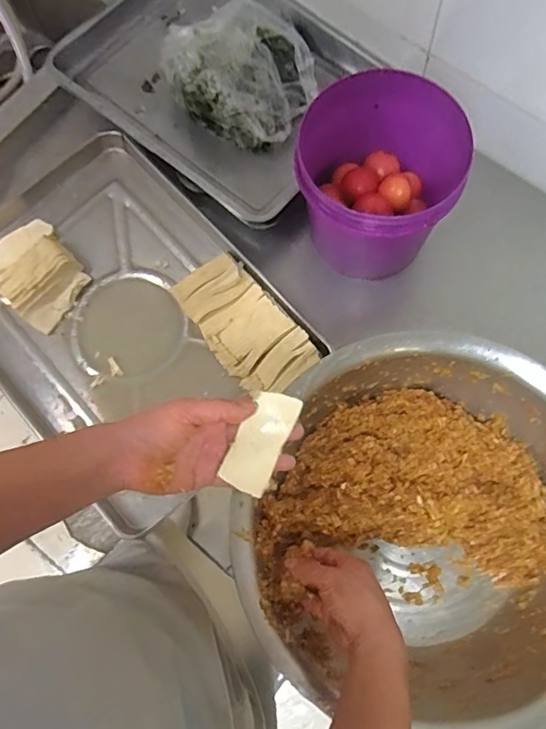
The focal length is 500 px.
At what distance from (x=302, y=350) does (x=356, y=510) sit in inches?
9.64

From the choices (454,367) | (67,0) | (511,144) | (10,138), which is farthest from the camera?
(67,0)

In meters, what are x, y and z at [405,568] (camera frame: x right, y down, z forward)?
(0.191, 0.294, 0.676)

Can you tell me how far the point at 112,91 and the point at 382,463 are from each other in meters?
0.756

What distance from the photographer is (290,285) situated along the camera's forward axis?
0.869 m

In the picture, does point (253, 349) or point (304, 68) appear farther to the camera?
point (304, 68)

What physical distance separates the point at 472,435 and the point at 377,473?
14.6 centimetres

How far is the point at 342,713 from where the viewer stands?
0.417m

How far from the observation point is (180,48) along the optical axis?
2.619 feet

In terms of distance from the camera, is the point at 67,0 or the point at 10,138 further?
the point at 67,0

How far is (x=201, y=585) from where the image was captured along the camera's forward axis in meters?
0.998

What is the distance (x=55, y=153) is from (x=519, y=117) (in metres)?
0.759

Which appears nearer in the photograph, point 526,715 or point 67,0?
point 526,715

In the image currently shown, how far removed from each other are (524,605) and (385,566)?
18.7 centimetres

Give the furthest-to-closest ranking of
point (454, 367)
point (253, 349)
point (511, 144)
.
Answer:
point (511, 144), point (253, 349), point (454, 367)

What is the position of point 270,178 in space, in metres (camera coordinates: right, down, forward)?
(-0.002, -0.299, 0.844)

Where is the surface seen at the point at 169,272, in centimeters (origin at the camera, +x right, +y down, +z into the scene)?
(-16.7, -14.5, 84.1)

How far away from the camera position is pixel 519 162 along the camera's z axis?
83.1cm

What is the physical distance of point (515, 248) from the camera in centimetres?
83.3

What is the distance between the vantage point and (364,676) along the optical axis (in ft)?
1.430

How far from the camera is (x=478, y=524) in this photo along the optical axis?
2.083 feet

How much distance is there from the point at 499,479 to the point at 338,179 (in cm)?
51.2

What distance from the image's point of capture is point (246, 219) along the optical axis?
77.2cm
